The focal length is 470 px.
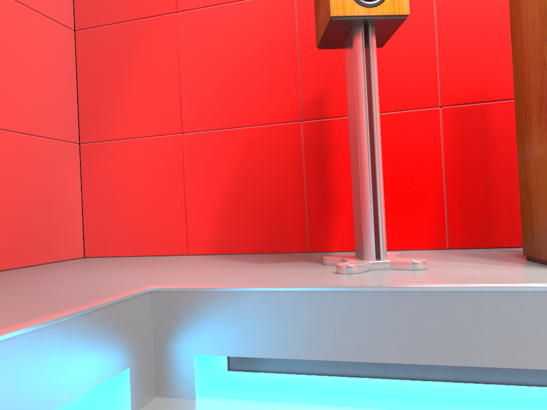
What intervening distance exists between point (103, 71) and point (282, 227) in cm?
104

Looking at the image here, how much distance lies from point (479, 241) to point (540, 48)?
712mm

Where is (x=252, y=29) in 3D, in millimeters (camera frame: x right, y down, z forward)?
(-83, -688, 1856)

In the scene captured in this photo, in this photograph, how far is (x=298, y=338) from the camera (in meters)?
0.99

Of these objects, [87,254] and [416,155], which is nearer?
[416,155]

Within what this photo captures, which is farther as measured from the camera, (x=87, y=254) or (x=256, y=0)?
(x=87, y=254)

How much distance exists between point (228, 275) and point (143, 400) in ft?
1.18

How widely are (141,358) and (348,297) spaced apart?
18.6 inches

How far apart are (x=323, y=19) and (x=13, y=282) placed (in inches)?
44.2

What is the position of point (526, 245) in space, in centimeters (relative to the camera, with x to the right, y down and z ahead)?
(67, 11, 125)

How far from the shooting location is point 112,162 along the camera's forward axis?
2.03 m

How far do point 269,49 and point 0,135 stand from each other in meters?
1.03

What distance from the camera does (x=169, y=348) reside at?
42.4 inches

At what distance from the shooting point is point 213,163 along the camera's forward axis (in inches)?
74.9

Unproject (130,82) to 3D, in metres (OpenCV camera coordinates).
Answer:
(-0.61, -0.52, 2.01)

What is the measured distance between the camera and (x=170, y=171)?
6.42 feet

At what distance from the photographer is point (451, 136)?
5.42ft

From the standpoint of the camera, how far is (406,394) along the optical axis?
1030 millimetres

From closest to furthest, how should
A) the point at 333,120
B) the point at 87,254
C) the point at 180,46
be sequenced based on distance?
the point at 333,120
the point at 180,46
the point at 87,254

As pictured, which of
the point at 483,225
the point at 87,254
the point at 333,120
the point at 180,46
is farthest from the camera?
the point at 87,254

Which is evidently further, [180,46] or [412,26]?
[180,46]

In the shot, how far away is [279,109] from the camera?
5.99ft

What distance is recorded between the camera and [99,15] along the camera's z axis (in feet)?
6.73
